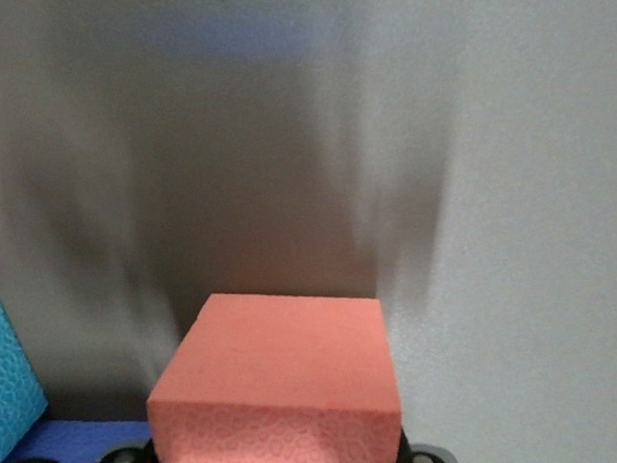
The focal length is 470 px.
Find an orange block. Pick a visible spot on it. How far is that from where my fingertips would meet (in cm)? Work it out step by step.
Where the fingertips would meet: pixel (287, 432), depth ≈ 16.4 cm
Orange block: pixel (274, 401), depth ≈ 10.7 cm
Forward = object depth - fingertip depth = 10.7 - 16.4 = -5.7 cm
Right of the fingertips ≈ 0.0 cm
Down from the fingertips ≈ -2.9 cm
Total distance = √(forward² + right² + down²) = √((-5.7)² + 0.0² + (-2.9)²) = 6.4 cm
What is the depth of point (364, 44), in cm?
13.6
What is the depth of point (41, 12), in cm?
13.3
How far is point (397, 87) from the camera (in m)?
0.140
